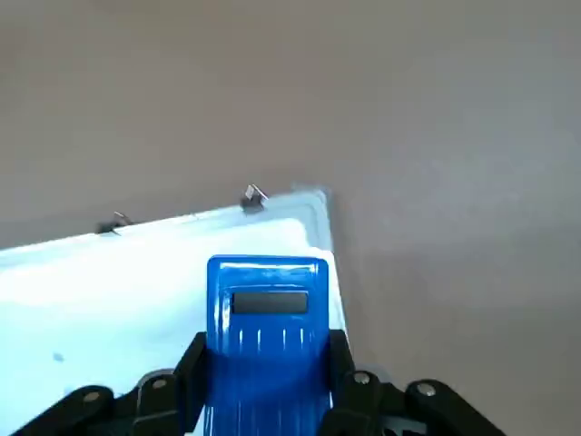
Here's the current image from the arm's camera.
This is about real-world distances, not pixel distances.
Between the spot at 142,250 and the spot at 41,125, the distance is 15.2 cm.
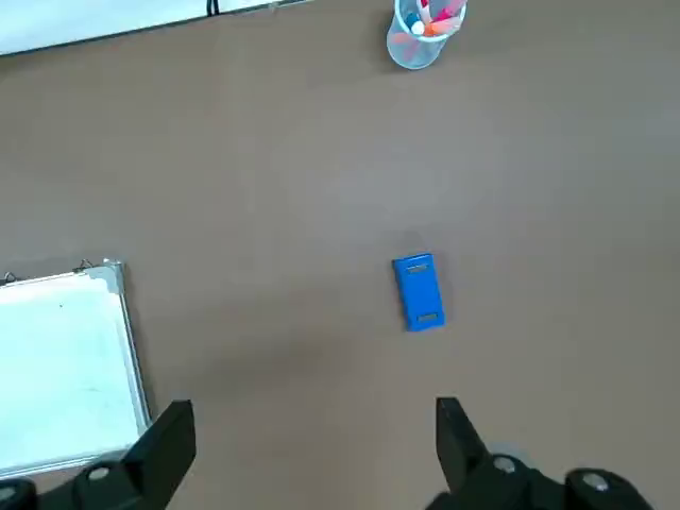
Between the spot at 343,155 and the spot at 645,316, the distance is 52.8 cm.
